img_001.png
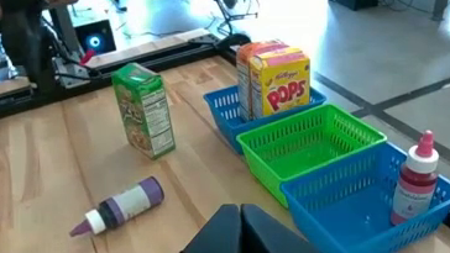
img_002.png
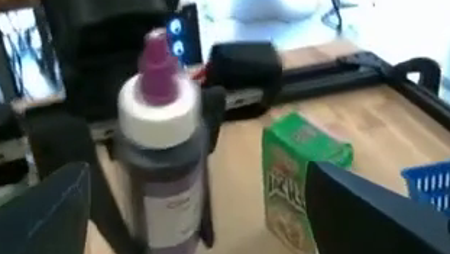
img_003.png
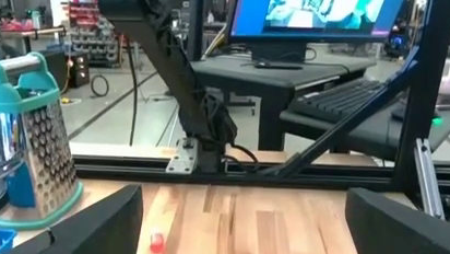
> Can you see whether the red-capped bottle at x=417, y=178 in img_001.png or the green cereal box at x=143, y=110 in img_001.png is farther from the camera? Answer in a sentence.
I'd go with the green cereal box.
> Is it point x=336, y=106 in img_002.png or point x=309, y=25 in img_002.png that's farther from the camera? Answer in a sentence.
Point x=309, y=25 in img_002.png is deeper.
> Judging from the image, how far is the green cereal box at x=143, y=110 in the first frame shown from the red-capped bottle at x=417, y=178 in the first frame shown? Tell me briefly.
Straight line: 34.0 cm.
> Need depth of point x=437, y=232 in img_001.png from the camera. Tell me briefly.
43.3 cm, roughly.
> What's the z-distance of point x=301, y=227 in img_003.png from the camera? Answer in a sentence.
The depth is 54.0 cm.
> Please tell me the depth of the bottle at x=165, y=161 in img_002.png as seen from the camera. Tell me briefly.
Estimated at 16.7 cm.
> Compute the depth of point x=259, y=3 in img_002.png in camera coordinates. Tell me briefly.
348.6 cm.
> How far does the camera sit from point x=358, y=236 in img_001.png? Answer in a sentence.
It's 43.7 cm away.
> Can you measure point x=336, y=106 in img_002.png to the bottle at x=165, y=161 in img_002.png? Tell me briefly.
Around 55.0 cm.
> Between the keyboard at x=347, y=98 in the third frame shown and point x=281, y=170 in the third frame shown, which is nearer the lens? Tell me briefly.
Point x=281, y=170 in the third frame shown, I think.
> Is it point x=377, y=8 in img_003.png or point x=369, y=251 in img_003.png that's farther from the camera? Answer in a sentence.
Point x=377, y=8 in img_003.png is the more distant one.
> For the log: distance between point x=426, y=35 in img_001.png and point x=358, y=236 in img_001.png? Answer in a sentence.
My estimate is 292.0 cm.
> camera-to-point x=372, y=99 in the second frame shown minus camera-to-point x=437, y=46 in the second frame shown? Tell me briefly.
Roughly -205.1 cm.
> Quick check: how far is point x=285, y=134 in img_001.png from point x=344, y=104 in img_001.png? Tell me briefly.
Looks like 181.0 cm.
